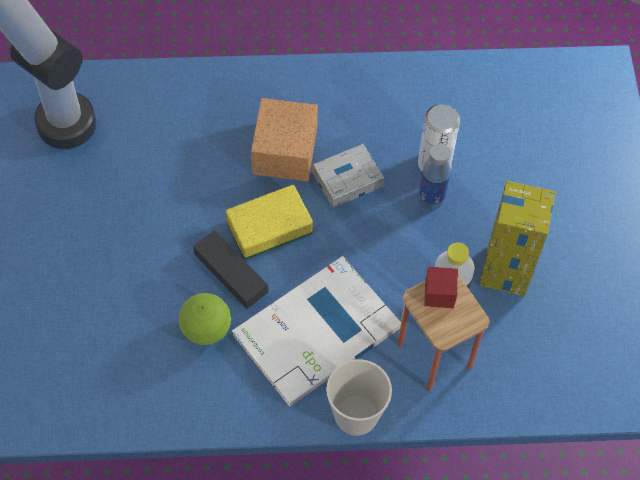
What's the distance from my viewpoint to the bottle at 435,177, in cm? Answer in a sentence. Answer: Its depth is about 184 centimeters.
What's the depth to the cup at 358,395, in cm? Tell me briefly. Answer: About 177 centimeters.
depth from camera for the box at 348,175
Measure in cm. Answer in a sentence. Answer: It's 192 centimeters away.
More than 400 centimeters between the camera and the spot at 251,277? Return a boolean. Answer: False
